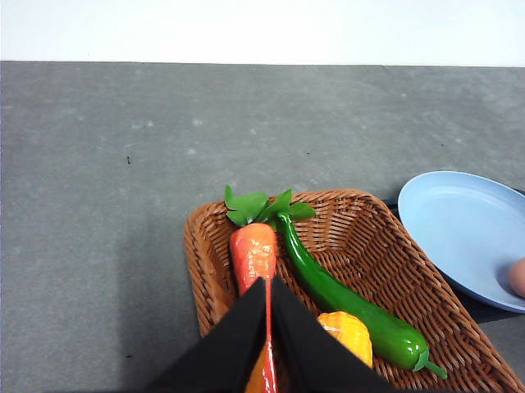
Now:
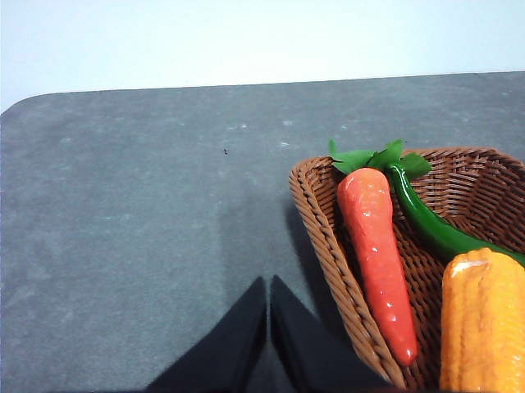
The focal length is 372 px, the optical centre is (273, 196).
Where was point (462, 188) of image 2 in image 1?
[342, 226]
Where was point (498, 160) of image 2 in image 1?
[372, 205]
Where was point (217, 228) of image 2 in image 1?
[115, 263]
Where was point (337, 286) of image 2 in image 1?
hidden
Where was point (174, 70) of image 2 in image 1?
[71, 43]
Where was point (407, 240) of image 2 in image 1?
[291, 277]
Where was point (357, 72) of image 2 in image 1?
[273, 58]
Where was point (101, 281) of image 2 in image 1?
out of view
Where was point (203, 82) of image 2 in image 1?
[107, 57]
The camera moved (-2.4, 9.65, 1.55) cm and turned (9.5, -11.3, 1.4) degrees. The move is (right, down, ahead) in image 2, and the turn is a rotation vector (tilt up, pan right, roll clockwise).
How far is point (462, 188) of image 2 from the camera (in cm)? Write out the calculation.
Match in image 1: (342, 226)
Lens distortion: small
Without the rotation = (342, 226) rotated by (-9.5, 11.3, -1.4) degrees = (427, 291)
Parallax in y = 291 − 188 = 103 px
Pixels from centre = 291 − 196 = 95 px
Depth = (focal length × move down − pixels from centre × move ahead) / parallax = (372 × 9.65 − 95 × 1.55) / 103 = (3589.8 − 147.25) / 103 = 3442.55 / 103 = 33.4 cm
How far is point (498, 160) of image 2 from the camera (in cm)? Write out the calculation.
Match in image 1: (372, 205)
Lens distortion: small
Without the rotation = (372, 205) rotated by (-9.5, 11.3, -1.4) degrees = (460, 267)
Parallax in y = 267 − 160 = 107 px
Pixels from centre = 267 − 196 = 71 px
Depth = (focal length × move down − pixels from centre × move ahead) / parallax = (372 × 9.65 − 71 × 1.55) / 107 = (3589.8 − 110.05) / 107 = 3479.75 / 107 = 32.5 cm
